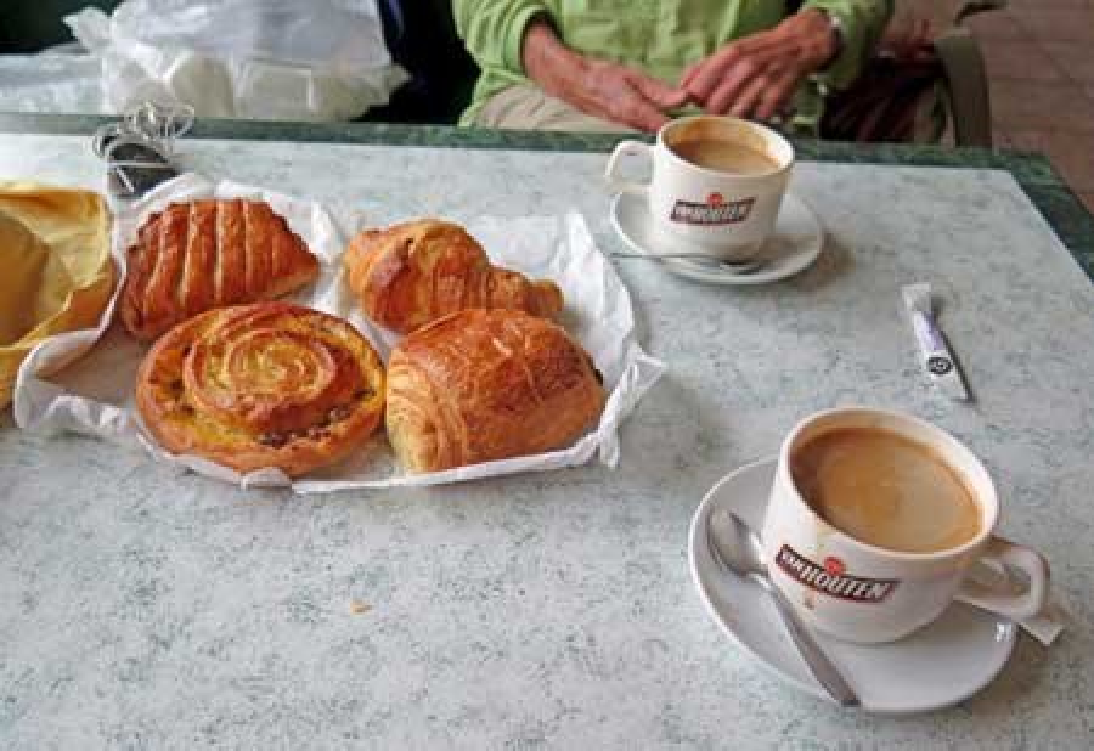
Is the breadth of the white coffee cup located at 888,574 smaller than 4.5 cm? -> No
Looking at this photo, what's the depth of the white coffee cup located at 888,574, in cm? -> 68.6 cm
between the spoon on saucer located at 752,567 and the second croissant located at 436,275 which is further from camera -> The second croissant
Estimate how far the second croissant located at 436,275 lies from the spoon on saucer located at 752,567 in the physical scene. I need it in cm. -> 24.6 cm
